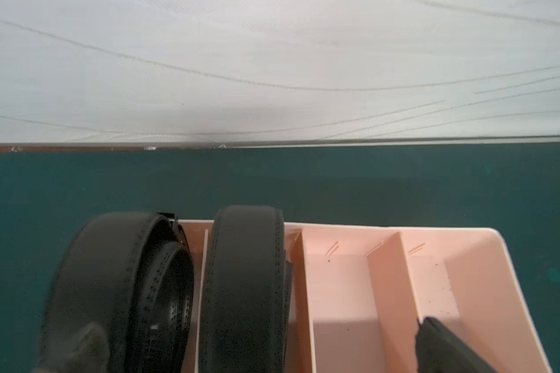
Query: What's the distance between the gripper's fingertips and the strap seen at x=249, y=273? No need to be exact.
Result: I'd put it at 0.03 m.
